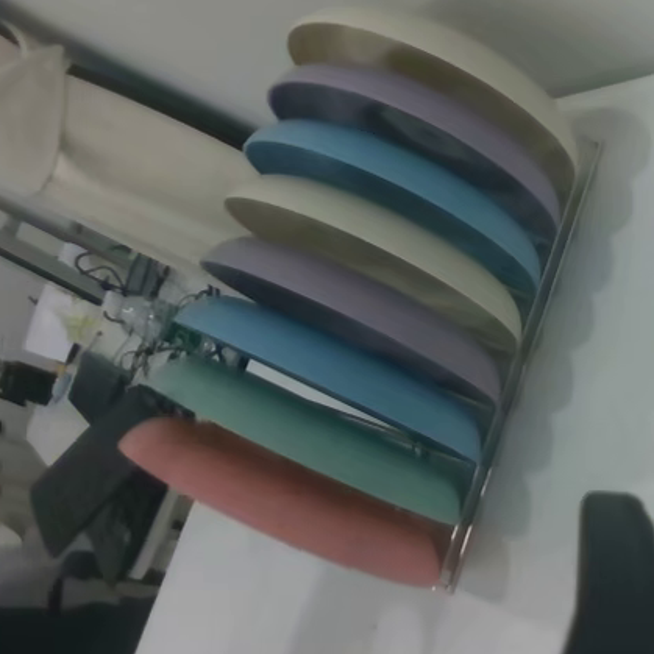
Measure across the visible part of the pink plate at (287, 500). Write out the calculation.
Actual size ≈ 18.9 cm
Edges: (129, 430), (439, 568)
Size in the image = √((439 - 129)² + (568 - 430)²) = 339 px
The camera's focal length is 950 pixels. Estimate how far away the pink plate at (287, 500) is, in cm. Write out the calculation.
Depth = focal length × actual size / size in the image = 950 × 18.9 / 339 = 53.0 cm
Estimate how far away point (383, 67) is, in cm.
51.7
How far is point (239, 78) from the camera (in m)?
0.857
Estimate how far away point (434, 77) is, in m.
0.504
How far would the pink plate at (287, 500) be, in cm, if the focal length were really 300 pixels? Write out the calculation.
Depth = focal length × actual size / size in the image = 300 × 18.9 / 339 = 16.7 cm
